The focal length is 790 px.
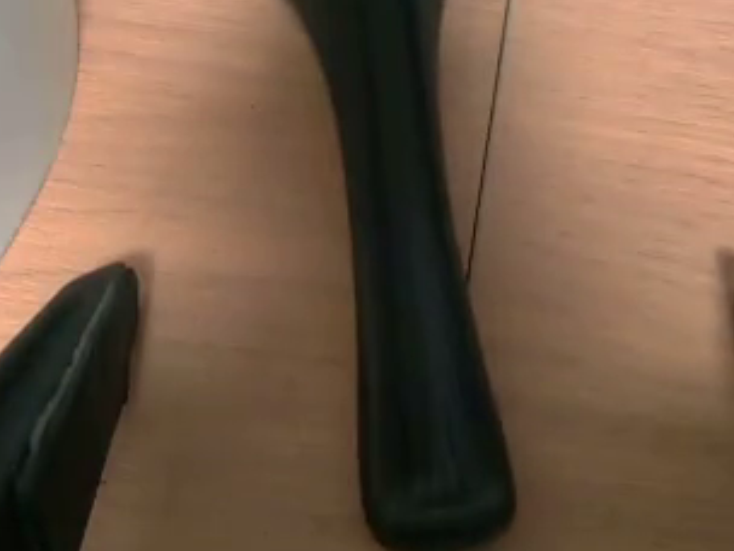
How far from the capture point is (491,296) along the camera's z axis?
13.4 cm

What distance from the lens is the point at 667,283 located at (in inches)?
5.26

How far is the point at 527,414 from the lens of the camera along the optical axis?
12.7cm

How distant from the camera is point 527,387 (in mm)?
128

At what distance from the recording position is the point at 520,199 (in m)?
0.141
